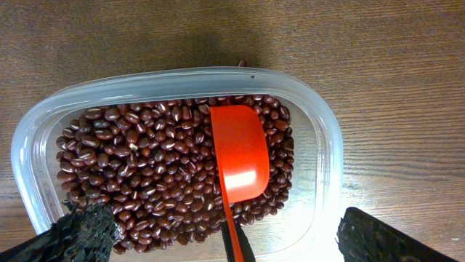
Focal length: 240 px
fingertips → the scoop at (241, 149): 4.1 centimetres
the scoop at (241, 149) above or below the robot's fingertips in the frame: above
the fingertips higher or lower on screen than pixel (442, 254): higher
